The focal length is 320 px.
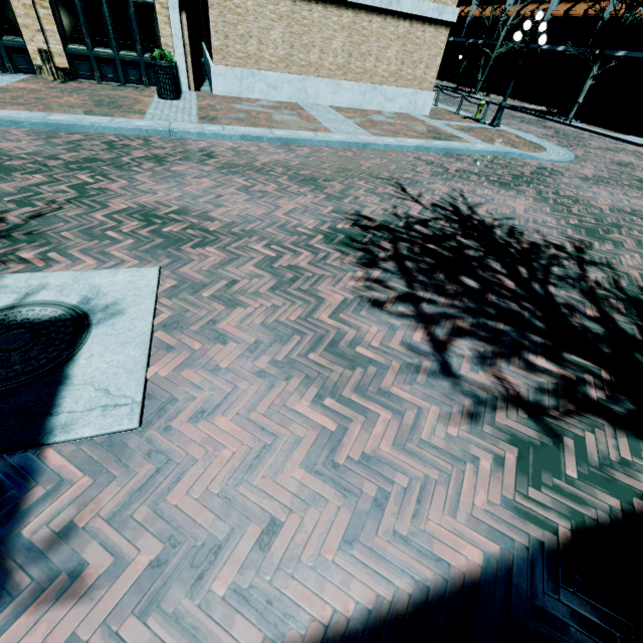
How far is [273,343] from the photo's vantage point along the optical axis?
3.00 metres

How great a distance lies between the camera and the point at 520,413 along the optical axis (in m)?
2.73

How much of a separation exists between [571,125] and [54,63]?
81.8 feet

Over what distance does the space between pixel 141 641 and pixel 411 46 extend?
57.1ft

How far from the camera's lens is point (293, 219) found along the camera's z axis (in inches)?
198

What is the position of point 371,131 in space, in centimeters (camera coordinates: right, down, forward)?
(160, -614, 1038)

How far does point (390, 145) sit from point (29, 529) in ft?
33.8

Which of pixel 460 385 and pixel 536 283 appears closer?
pixel 460 385

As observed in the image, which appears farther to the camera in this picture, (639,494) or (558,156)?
(558,156)

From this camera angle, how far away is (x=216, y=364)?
273 centimetres

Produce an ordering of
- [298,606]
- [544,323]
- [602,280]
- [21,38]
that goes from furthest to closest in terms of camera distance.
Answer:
[21,38] > [602,280] > [544,323] > [298,606]

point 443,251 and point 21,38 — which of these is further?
point 21,38

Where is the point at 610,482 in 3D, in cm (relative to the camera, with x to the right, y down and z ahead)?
(212, 118, 236)

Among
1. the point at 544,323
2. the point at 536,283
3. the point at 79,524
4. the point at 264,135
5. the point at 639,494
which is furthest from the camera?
the point at 264,135

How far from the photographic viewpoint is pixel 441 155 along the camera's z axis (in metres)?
9.54

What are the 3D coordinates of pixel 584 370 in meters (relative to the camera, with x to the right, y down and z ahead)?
(2.64, 0.49, 3.23)

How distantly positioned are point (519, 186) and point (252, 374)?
8.57m

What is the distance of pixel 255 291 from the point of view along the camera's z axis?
355 cm

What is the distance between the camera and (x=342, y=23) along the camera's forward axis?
38.6 feet

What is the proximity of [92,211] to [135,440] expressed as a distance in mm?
3791

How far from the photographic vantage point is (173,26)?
10.5 metres

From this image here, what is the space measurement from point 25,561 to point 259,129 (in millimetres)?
9489

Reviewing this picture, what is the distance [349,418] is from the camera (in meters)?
2.49
